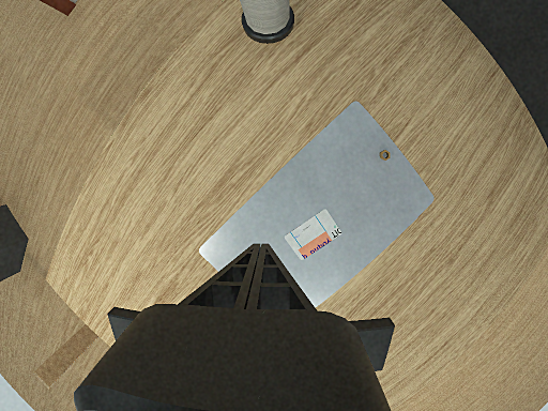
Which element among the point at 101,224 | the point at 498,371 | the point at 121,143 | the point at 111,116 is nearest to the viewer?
the point at 121,143

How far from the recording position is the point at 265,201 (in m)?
0.441

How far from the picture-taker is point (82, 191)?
45.5 centimetres

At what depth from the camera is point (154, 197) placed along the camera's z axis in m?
0.450

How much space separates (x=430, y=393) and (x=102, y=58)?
9.385ft

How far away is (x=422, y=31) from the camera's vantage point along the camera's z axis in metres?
0.371

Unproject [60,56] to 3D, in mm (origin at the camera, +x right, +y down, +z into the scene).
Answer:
(-1241, -868, 1010)

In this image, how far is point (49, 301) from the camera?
4.250ft

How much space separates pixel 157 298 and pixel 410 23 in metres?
0.738

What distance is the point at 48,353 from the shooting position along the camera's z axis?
1416 mm

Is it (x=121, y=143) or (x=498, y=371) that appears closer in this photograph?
(x=121, y=143)

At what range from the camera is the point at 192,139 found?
0.429 metres

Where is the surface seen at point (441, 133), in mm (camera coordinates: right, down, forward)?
(306, -132, 405)

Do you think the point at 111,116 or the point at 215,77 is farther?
the point at 111,116

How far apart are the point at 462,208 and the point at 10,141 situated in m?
2.290

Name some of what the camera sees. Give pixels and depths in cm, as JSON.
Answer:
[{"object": "nut", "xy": [387, 155], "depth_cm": 41.2}, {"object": "card", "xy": [313, 234], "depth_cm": 44.6}]

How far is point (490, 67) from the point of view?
1.216 feet

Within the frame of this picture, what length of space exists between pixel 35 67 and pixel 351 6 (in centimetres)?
183.4
